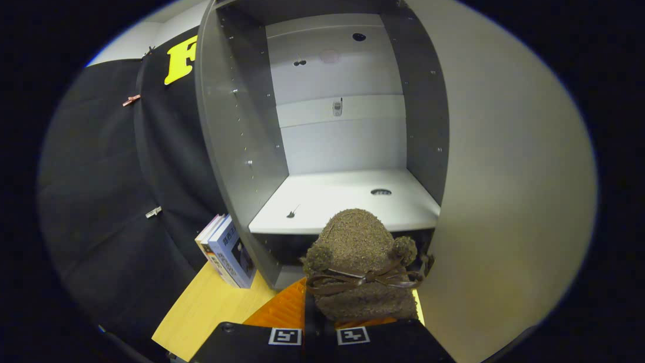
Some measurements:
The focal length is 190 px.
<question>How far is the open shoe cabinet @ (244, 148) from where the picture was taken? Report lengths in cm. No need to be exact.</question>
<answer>I'd say 33 cm.</answer>
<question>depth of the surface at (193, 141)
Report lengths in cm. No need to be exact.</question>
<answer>69 cm from the camera.</answer>
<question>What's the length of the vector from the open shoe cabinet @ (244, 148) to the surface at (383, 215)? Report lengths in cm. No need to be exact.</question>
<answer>The distance is about 28 cm.</answer>
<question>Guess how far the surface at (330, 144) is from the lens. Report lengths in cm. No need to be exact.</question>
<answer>Close to 52 cm.</answer>
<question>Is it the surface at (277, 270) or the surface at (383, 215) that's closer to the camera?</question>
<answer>I'd say the surface at (383, 215).</answer>
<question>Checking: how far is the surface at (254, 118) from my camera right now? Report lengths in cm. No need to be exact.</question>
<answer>Looks like 37 cm.</answer>
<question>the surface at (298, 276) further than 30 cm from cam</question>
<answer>Yes</answer>
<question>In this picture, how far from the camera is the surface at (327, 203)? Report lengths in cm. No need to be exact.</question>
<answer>The depth is 38 cm.</answer>
